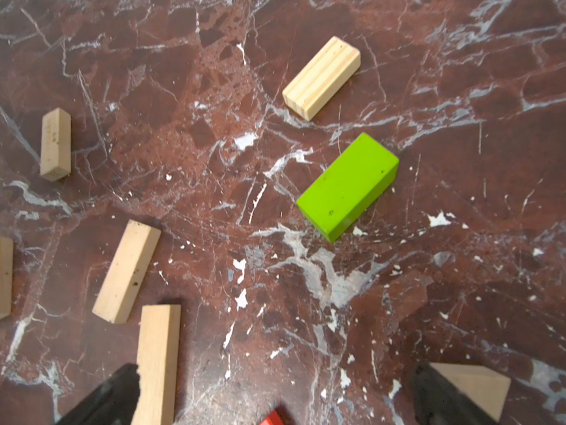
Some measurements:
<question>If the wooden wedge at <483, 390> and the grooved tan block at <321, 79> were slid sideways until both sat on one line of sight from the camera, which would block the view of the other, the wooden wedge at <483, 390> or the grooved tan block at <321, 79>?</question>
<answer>the wooden wedge</answer>
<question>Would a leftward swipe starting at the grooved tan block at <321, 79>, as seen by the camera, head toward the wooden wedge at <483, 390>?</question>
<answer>no</answer>
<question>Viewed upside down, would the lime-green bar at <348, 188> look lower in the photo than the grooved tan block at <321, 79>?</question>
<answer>no</answer>
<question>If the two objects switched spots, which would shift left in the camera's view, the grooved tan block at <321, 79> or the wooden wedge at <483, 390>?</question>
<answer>the wooden wedge</answer>
